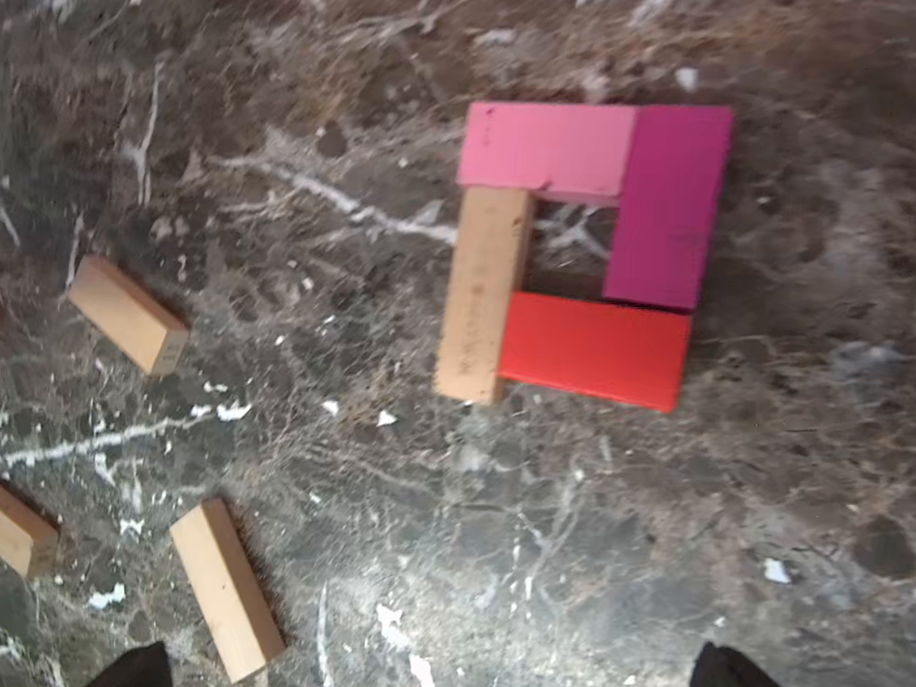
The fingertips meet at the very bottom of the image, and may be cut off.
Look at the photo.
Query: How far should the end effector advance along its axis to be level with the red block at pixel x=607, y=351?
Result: About 106 millimetres.
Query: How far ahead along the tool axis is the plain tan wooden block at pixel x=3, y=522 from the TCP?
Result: Something like 185 millimetres.
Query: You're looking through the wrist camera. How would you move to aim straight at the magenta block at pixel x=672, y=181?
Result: Adjust 79 millimetres to the right and 58 millimetres up.
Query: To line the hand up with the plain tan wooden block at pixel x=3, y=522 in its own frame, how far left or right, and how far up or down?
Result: Aligning the claw with the plain tan wooden block at pixel x=3, y=522 in the gripper's frame takes 252 millimetres to the left and 135 millimetres down.
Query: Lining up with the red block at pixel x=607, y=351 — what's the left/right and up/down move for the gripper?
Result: I'd say 61 millimetres to the right and 8 millimetres up.
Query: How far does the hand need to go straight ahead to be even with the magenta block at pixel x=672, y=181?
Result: Around 122 millimetres forward.
